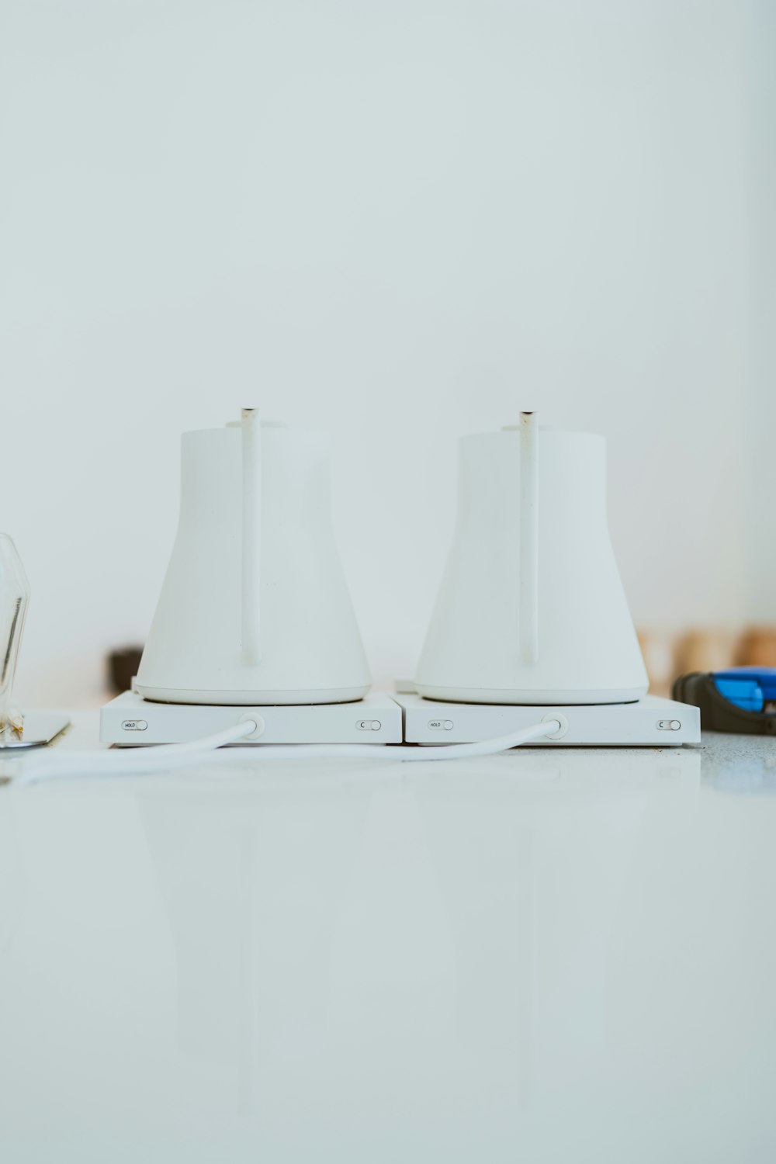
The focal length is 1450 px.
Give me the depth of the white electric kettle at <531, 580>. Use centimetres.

approximately 84 cm

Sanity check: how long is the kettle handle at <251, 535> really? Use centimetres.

approximately 15 cm

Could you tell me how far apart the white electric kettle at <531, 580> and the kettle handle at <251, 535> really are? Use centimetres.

approximately 16 cm

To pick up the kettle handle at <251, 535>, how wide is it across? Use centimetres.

approximately 1 cm

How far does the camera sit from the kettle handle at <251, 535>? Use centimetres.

approximately 83 cm

